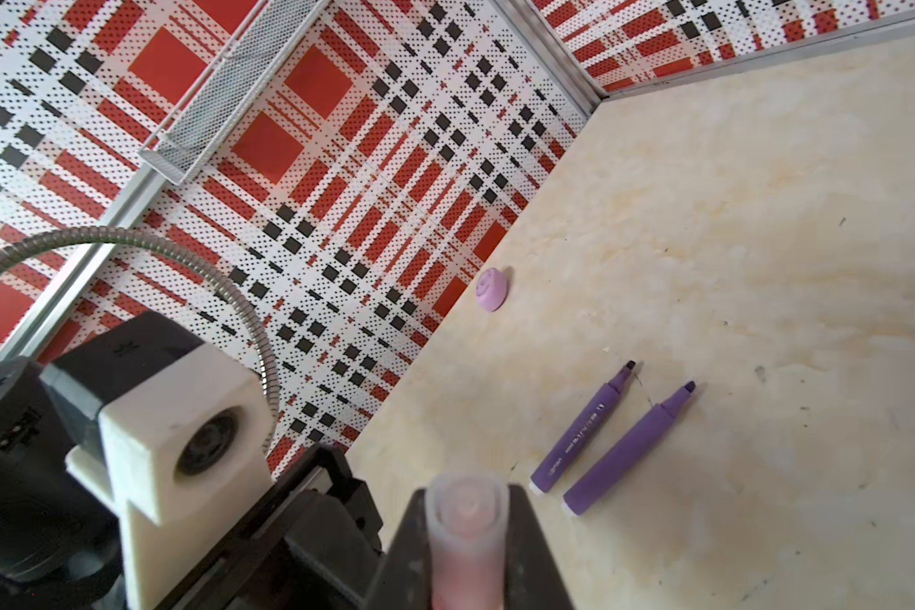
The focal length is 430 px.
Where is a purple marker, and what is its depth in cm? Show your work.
Position in the image: (656, 421)
Opposite edges: (570, 509), (695, 385)
Size in pixels = √((695 − 570)² + (509 − 385)²) = 176 px
Actual size ≈ 11.7 cm
Depth = focal length × actual size / size in pixels = 430 × 11.7 / 176 = 28.6 cm
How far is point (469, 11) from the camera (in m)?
0.673
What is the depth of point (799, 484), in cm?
22.6
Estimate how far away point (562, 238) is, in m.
0.545
